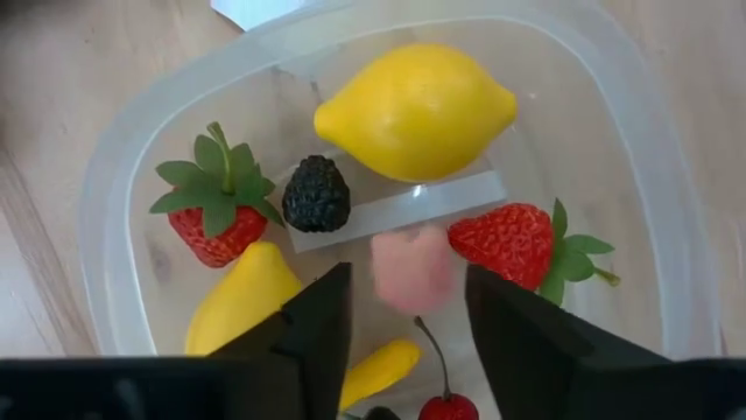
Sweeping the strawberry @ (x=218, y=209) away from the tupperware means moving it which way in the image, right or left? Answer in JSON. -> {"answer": "left"}
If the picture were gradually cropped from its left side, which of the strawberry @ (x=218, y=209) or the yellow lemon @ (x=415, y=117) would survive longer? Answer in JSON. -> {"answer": "the yellow lemon"}
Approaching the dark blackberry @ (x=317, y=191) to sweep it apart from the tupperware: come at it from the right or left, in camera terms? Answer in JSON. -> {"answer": "right"}
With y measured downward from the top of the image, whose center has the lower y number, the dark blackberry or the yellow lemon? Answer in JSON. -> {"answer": "the yellow lemon"}
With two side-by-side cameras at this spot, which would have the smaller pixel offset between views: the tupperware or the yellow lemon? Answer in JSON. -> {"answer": "the tupperware"}
